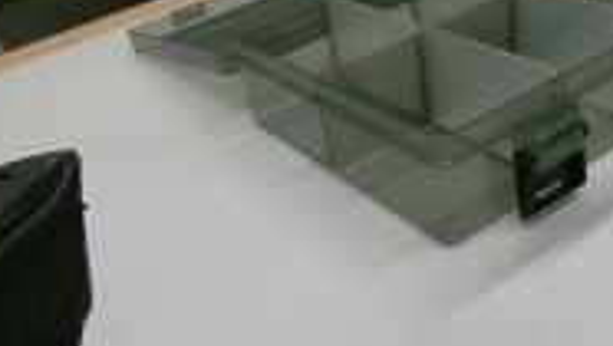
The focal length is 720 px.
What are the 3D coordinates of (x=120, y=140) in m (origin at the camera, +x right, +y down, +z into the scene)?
(-0.083, -0.015, 0.325)

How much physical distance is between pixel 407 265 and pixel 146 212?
0.346 ft

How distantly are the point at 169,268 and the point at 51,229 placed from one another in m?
0.153

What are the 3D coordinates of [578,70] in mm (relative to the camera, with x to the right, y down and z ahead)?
(83, -31, 216)

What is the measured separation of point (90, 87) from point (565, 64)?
0.240 meters

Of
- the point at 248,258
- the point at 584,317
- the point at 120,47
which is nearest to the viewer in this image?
the point at 584,317

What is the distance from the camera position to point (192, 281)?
0.231 meters

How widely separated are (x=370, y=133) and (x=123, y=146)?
0.141 m

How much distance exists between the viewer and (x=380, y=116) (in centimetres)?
21.9

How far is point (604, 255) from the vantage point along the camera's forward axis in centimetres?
20.7

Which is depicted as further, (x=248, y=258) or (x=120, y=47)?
(x=120, y=47)

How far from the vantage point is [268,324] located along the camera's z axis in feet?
0.683

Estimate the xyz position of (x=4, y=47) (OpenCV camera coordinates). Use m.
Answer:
(-0.657, -0.272, 1.588)

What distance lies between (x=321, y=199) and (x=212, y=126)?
8.4 cm

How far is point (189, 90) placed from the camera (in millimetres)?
359

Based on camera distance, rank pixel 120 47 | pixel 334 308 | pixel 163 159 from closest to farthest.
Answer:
pixel 334 308
pixel 163 159
pixel 120 47

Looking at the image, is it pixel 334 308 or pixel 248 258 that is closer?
pixel 334 308

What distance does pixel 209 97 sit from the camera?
34.7 centimetres

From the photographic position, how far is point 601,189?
9.18 inches

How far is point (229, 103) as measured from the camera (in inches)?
13.25

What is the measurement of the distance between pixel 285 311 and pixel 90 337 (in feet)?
0.196

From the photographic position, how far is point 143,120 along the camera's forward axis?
33.9 centimetres
